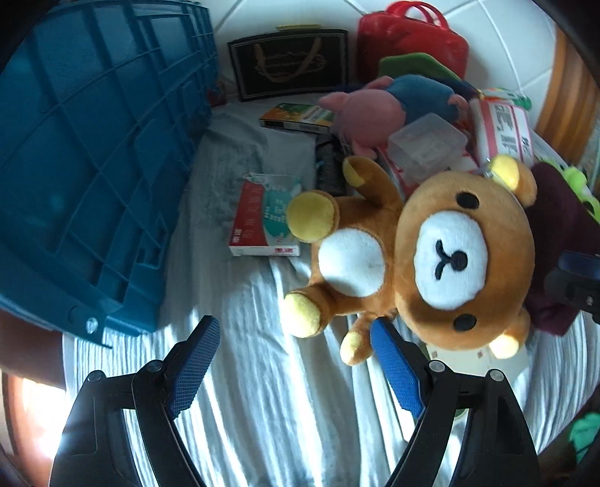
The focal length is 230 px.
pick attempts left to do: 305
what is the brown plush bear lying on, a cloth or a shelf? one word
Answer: cloth
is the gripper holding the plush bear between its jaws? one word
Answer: no
Let me know the depth of the brown plush bear at [424, 247]. [metres] Number only.
Answer: 0.097
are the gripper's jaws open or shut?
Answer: they're open
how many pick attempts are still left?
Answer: 305 pick attempts
